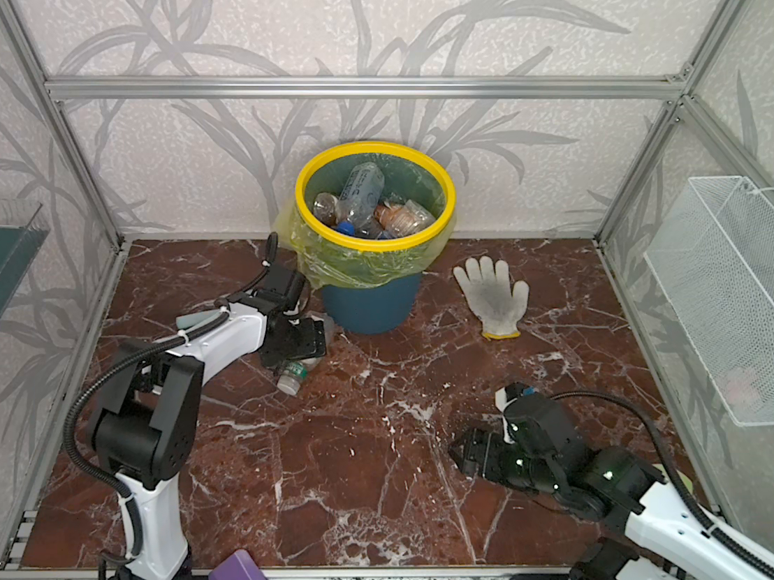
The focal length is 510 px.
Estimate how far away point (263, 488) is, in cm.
86.7
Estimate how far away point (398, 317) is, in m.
1.080
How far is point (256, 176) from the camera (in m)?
1.153
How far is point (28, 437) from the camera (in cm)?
94.5
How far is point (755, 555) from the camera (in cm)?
47.2
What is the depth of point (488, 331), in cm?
105.9
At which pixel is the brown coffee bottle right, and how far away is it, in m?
(402, 220), 0.869 m
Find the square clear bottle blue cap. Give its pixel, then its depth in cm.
(364, 185), 93.7 cm
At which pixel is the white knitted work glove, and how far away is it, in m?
(500, 302), 1.105 m
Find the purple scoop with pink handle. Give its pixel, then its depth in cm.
(236, 579), 76.2 cm
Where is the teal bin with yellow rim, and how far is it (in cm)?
(372, 310), 110.5 cm
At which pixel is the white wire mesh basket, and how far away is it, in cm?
(768, 355), 78.5 cm
